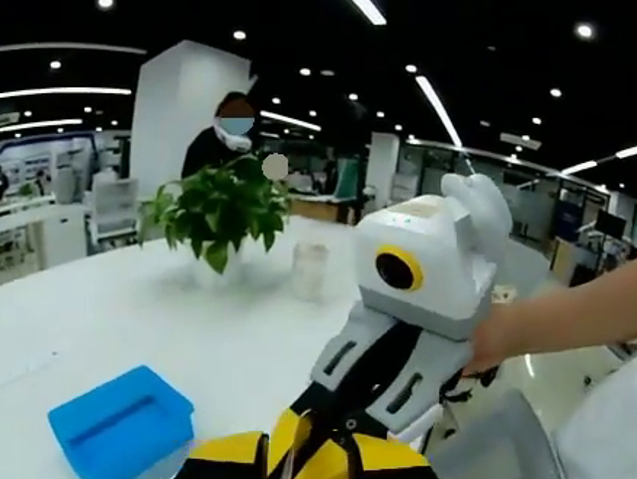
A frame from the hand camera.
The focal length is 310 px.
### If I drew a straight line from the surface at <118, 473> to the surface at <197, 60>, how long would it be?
3.61 m

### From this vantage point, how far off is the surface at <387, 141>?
5.55 m

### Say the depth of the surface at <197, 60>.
2.79 m

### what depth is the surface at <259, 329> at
0.58 m

